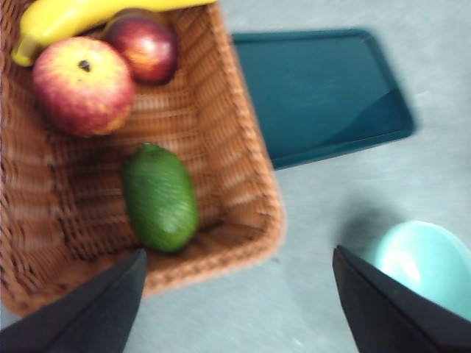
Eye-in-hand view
If I'm the end effector, what's the offset to the dark red apple near [146, 45] from my fingertips (cm)? Just the number. Positive means right and down and forward.
Answer: -7.7, -7.6, +18.6
If I'm the end effector, what's the offset to the banana from my fingertips (cm)? Just the number. Use signs: + is right and down and forward.
Answer: -14.1, -9.8, +19.2
If I'm the end effector, what's the offset to the red-yellow apple near [82, 84] from my fingertips (cm)? Just the number. Count right and down and forward as positive.
Answer: -11.2, -4.9, +13.7
If I'm the end effector, what's the offset to the dark tray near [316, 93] from my fingertips (cm)? Just the number. Use signs: + is right and down and forward.
Answer: +8.9, -2.6, +30.1
Should the TCP slide left or right to align with the avocado?
Answer: left
